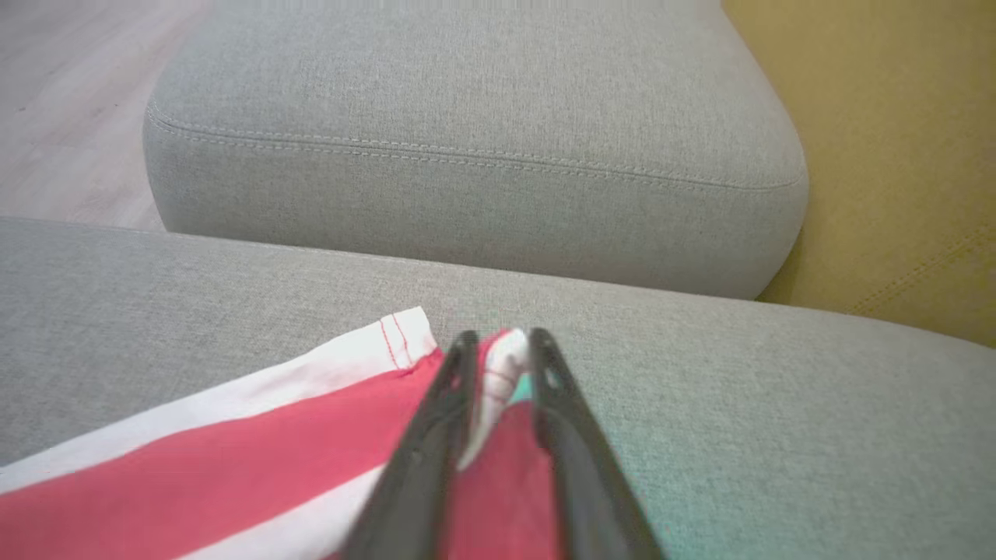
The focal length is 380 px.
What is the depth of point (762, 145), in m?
0.298
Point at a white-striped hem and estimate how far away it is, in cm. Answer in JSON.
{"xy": [407, 337], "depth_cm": 13.7}
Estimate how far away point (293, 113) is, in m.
0.259
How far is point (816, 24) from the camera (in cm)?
36.3
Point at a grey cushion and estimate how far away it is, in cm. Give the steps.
Location: (468, 155)
Endpoints: (159, 81), (803, 158)
Size in pixels = √((803 − 159)² + (158 − 81)²) = 649 px
Real size ≈ 50.5 cm
Depth = focal length × real size / size in pixels = 380 × 50.5 / 649 = 29.6 cm
